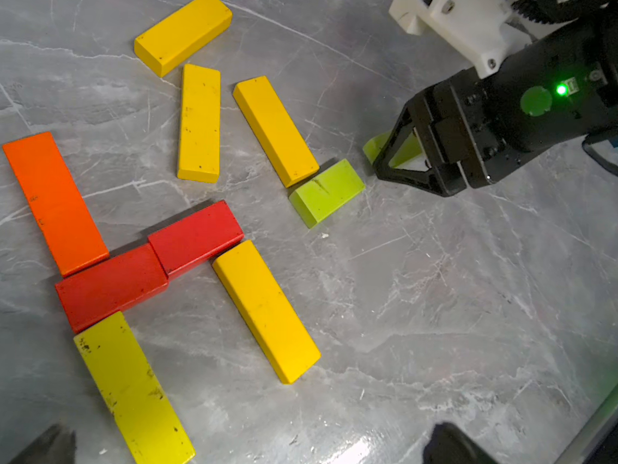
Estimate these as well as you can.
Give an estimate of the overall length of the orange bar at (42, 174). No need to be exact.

approx. 9 cm

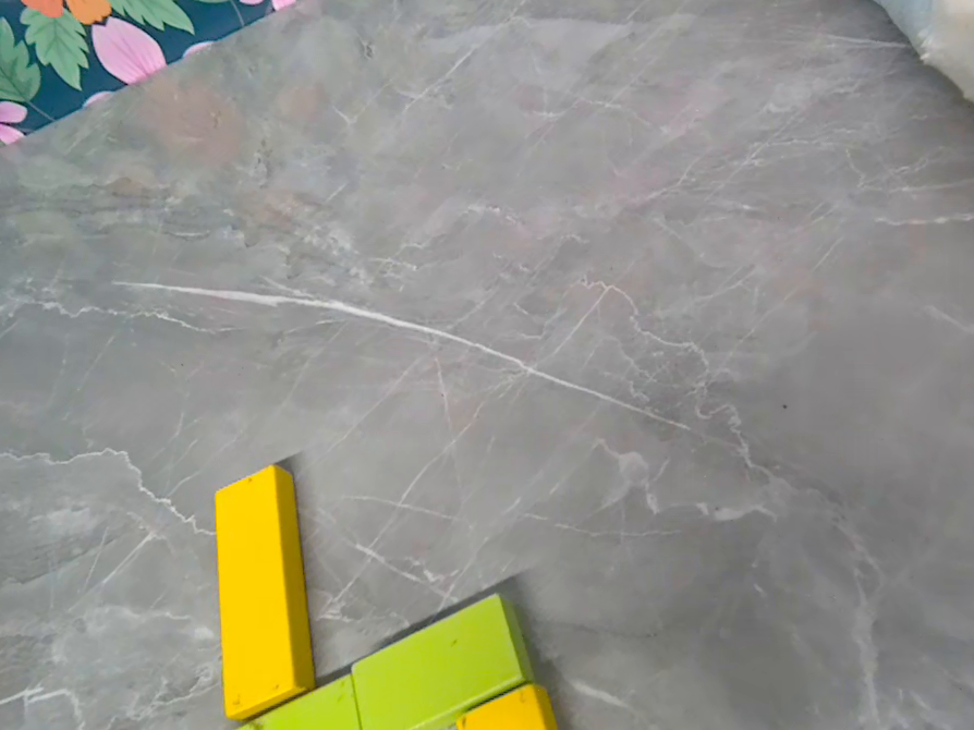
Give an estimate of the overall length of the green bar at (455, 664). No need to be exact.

approx. 6 cm

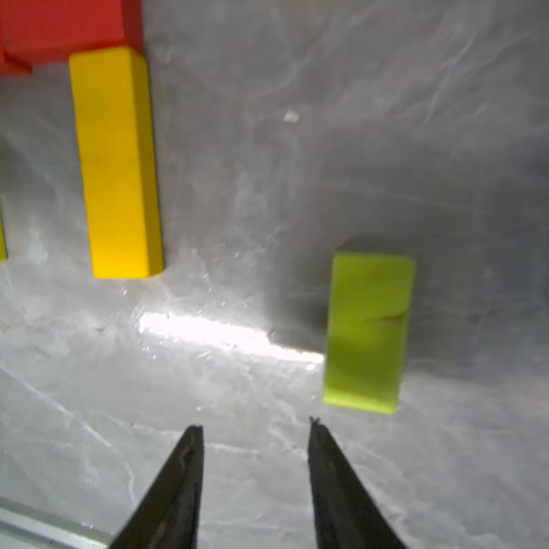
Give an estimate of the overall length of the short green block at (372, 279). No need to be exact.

approx. 6 cm

